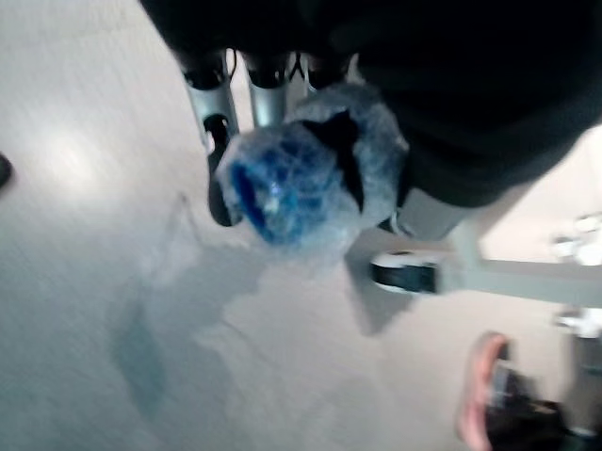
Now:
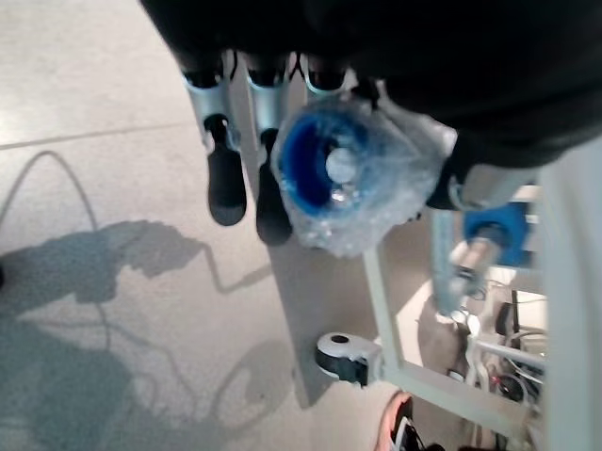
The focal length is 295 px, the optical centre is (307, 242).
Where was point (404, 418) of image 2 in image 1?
[499, 360]
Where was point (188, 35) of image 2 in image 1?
on the gripper
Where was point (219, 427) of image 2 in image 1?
[265, 345]
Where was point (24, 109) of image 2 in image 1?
out of view
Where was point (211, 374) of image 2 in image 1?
[248, 285]
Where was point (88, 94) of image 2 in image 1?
out of view
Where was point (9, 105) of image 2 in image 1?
out of view
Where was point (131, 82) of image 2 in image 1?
out of view
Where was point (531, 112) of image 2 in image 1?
on the gripper
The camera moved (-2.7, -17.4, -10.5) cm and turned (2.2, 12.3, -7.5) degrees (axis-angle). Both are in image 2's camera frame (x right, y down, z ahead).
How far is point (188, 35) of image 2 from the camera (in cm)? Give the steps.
In image 1: it moves with the camera, so can't triangulate
Depth by eye ≈ 8.2 cm
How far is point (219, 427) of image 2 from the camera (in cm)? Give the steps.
In image 1: (265, 345)
Lens distortion: small
Without the rotation = (265, 345) rotated by (-2.2, -12.3, 7.5) degrees = (181, 354)
Parallax in y = 354 − 427 = -73 px
Pixels from centre = 354 − 242 = 112 px
Depth = (focal length × move down − pixels from centre × move ahead) / parallax = (295 × (-17.4) − 112 × (-10.5)) / (-73) = (-5133 − (-1176)) / (-73) = -3957 / (-73) = 54.2 cm
